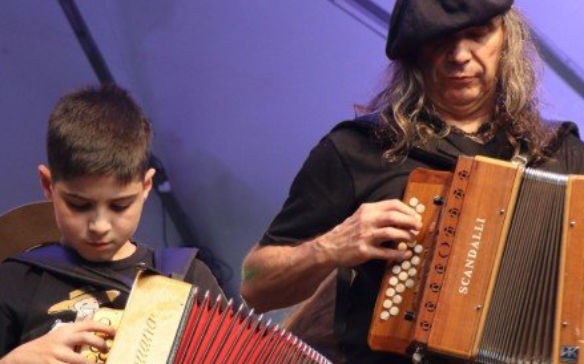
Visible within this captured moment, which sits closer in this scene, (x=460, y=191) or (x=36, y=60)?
(x=460, y=191)

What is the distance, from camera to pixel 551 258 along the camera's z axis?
18.9 feet

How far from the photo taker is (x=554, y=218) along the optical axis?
5798mm

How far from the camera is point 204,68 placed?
1312 centimetres

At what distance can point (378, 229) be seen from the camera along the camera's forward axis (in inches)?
222

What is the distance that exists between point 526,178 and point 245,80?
7262 mm

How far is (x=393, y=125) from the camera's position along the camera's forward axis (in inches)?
244

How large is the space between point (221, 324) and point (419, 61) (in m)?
1.07

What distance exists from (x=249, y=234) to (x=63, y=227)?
7039 mm

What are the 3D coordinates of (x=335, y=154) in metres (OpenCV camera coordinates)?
(0.10, -0.06, 6.28)

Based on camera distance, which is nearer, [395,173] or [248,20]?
[395,173]

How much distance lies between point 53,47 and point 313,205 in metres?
7.11

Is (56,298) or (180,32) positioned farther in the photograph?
(180,32)

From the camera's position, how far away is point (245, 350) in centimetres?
568

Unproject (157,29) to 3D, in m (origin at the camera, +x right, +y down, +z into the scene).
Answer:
(-0.62, -0.70, 13.11)

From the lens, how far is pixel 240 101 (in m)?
13.2

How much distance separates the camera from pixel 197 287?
567cm

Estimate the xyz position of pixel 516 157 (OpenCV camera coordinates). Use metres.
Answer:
(0.49, -0.05, 6.20)

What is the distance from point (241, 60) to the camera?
1309 centimetres

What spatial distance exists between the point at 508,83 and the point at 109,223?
96 cm

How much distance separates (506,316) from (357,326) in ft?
1.28
